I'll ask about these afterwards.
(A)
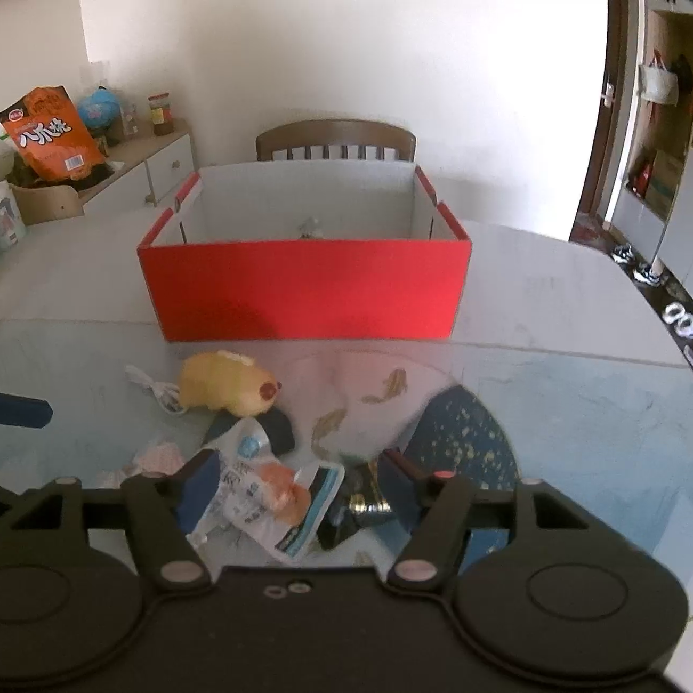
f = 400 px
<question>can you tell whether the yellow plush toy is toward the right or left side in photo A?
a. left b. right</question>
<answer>a</answer>
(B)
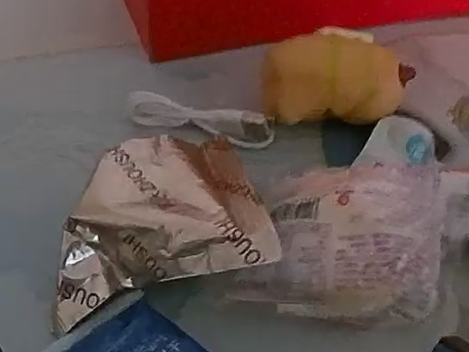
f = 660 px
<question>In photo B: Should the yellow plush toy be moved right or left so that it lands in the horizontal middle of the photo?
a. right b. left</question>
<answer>b</answer>
